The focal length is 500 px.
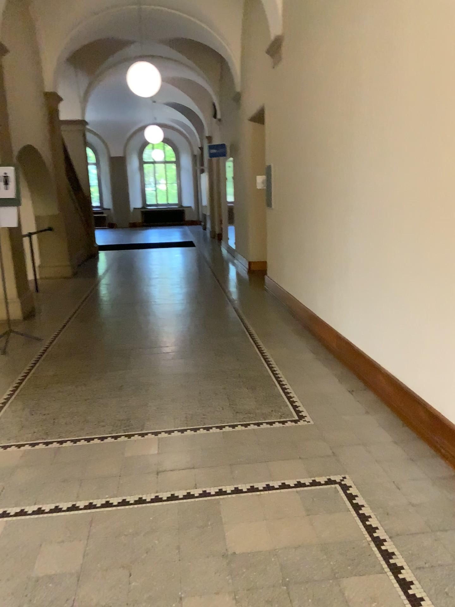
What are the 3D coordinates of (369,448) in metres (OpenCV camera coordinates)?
(0.82, 0.87, 2.90)

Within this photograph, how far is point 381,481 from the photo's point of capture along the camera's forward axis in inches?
101

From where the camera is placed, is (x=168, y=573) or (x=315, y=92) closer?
(x=168, y=573)

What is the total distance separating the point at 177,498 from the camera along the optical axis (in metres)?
2.50

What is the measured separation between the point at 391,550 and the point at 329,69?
12.7 feet

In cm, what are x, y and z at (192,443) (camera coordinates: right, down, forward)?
(-21, 88, 304)

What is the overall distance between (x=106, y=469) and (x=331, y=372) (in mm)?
2092

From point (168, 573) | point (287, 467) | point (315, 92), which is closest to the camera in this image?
point (168, 573)

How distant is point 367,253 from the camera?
380 centimetres

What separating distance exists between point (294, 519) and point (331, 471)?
0.45 m

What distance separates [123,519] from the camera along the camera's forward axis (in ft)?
7.73

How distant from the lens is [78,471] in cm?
277

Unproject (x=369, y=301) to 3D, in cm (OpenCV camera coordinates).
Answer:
(108, 3, 382)

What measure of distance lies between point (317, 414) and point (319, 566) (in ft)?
4.61

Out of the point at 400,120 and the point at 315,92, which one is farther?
the point at 315,92

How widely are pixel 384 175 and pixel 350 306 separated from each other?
1.20 meters

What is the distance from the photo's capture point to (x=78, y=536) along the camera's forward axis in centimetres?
225

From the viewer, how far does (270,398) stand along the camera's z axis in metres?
3.68

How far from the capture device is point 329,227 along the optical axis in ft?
15.3

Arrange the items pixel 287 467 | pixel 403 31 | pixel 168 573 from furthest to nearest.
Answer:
pixel 403 31 > pixel 287 467 > pixel 168 573

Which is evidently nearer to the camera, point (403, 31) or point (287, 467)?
point (287, 467)

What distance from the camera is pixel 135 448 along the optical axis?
3.01 metres

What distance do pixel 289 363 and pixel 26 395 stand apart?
2159 mm
